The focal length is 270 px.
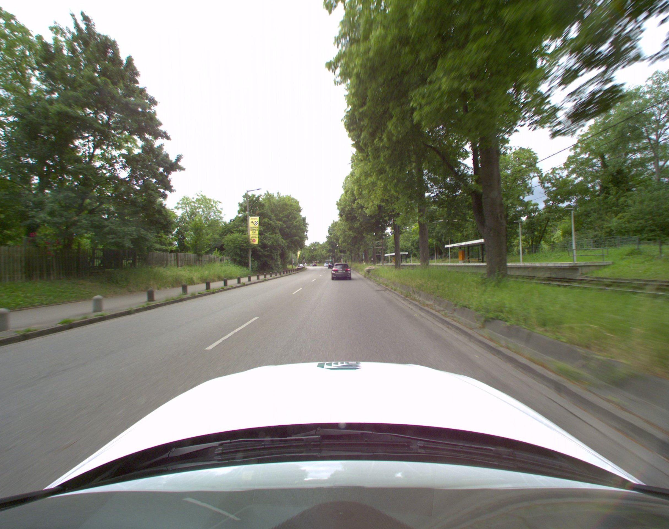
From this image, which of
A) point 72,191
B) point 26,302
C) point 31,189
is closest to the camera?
point 26,302

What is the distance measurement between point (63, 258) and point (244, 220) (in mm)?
26672

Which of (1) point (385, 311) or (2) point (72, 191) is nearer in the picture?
(1) point (385, 311)

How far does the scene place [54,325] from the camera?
714cm

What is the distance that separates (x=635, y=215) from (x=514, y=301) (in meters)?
29.2

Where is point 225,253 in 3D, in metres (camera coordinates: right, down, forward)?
(-14.11, -1.36, 34.59)

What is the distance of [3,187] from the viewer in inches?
587

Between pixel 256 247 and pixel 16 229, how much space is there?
74.6 feet

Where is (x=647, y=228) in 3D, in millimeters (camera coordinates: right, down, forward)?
(25821, -2901, 21877)

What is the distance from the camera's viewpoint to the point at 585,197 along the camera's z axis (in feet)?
107

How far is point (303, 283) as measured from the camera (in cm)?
2028

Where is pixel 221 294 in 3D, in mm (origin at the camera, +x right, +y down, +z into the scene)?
(-6246, 1657, 14776)

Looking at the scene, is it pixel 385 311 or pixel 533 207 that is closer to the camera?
pixel 385 311

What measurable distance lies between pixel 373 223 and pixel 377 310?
16806mm

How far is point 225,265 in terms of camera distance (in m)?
29.6

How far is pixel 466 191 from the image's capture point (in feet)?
35.5

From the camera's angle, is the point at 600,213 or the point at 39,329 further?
the point at 600,213

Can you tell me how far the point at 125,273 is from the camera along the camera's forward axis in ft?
52.2

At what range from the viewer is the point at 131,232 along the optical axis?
13.5m

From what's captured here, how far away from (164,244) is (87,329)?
15.7 metres

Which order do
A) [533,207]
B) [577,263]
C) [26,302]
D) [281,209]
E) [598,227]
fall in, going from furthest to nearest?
[281,209]
[533,207]
[598,227]
[577,263]
[26,302]

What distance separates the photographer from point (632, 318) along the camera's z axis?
3.02 m

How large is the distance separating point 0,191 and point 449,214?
23792 mm
